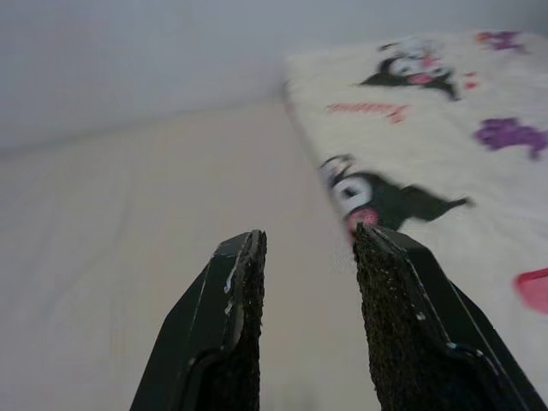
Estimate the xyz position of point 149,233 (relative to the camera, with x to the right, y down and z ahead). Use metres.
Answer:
(-0.200, 0.043, 0.547)

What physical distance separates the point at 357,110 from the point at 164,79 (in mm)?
444

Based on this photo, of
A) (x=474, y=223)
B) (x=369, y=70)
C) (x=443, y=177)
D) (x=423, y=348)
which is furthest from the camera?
(x=369, y=70)

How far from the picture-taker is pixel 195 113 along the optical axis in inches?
32.72

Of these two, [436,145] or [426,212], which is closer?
[426,212]

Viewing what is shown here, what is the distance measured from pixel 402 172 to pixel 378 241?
0.45 meters

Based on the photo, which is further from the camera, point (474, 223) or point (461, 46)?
point (461, 46)

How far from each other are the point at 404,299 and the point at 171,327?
0.05 metres

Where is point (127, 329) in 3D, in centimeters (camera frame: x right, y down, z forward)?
(-18.3, 15.1, 42.3)

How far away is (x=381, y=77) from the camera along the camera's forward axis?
2.420 feet

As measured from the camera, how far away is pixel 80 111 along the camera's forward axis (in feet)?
2.63

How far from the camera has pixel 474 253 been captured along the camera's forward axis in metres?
0.38

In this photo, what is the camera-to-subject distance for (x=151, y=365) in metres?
0.06

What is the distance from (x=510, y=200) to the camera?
435 millimetres

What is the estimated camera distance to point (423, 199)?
0.46 m

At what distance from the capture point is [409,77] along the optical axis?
2.374ft

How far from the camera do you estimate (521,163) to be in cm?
48.6

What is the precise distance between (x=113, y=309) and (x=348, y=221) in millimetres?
329

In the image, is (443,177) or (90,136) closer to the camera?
(443,177)

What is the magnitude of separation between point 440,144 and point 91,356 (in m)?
0.57

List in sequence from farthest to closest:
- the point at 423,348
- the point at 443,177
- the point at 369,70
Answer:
the point at 369,70
the point at 443,177
the point at 423,348

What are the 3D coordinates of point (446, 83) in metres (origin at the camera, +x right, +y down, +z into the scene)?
(0.340, -0.246, 0.690)

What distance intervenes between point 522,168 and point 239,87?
607 millimetres
